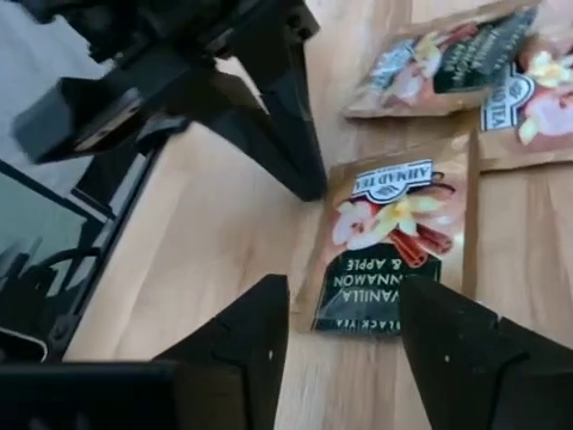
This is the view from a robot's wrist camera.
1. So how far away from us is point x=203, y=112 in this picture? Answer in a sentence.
Point x=203, y=112 has a depth from the camera of 0.160 meters.
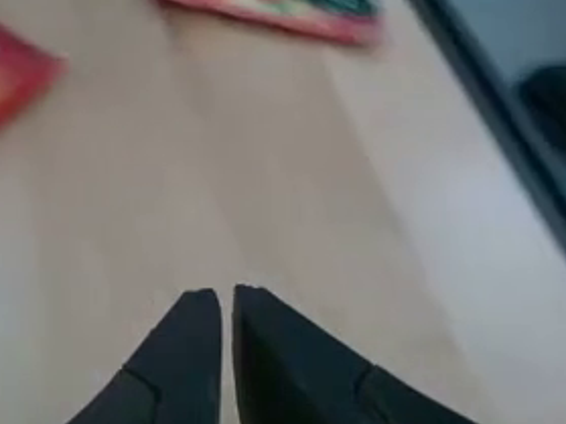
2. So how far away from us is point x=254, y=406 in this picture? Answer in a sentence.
Point x=254, y=406 has a depth from the camera of 0.091 meters.
